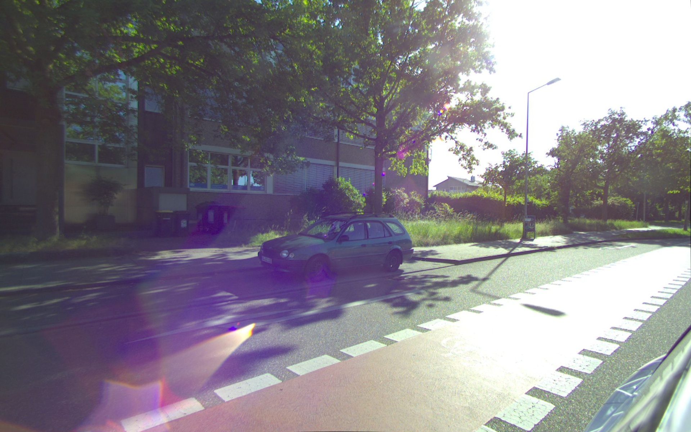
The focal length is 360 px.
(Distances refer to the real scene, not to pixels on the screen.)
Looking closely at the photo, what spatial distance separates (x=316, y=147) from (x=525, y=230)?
14.0 m

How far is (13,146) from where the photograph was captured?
48.8 ft

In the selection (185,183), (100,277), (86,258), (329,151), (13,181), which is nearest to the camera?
(100,277)

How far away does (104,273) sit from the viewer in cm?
737

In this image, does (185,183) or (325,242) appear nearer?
(325,242)

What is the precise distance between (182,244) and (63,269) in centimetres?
438

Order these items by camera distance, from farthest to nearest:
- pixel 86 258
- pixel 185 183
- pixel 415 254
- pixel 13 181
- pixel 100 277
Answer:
1. pixel 185 183
2. pixel 13 181
3. pixel 415 254
4. pixel 86 258
5. pixel 100 277

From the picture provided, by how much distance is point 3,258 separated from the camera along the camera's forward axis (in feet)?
25.5

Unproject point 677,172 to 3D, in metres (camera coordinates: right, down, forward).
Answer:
(26.15, -2.96, 27.77)

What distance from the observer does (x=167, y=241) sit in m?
12.5

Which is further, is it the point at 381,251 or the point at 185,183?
the point at 185,183

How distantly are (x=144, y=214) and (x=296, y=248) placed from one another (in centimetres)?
1140

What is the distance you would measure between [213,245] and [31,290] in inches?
232

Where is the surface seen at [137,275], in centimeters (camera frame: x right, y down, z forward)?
(-417, 125, 732)

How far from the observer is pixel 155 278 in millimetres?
7354

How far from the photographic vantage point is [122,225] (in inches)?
637

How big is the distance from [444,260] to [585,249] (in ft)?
27.6

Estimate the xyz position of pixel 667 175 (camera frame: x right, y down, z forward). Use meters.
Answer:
(26.21, -2.84, 28.69)

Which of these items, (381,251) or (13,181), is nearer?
(381,251)

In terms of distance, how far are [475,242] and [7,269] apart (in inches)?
619

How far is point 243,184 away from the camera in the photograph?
69.0 ft

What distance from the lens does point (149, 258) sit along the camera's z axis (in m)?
9.02

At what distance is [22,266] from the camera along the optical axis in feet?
24.7
